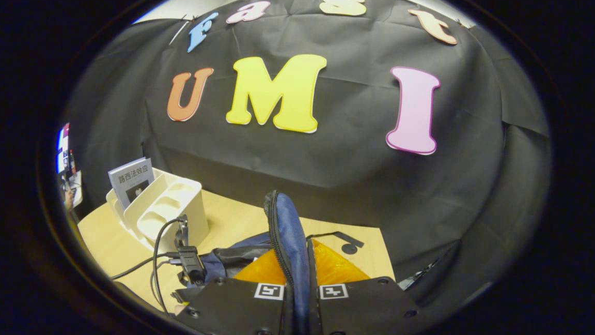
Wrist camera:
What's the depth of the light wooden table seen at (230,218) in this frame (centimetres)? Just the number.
53.6
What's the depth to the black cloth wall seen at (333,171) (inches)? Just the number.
19.7
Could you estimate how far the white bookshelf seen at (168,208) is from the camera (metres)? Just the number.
0.329
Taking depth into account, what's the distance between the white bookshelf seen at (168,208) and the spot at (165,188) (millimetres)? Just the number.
127
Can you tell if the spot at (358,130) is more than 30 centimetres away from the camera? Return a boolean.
True
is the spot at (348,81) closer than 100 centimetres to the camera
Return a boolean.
True
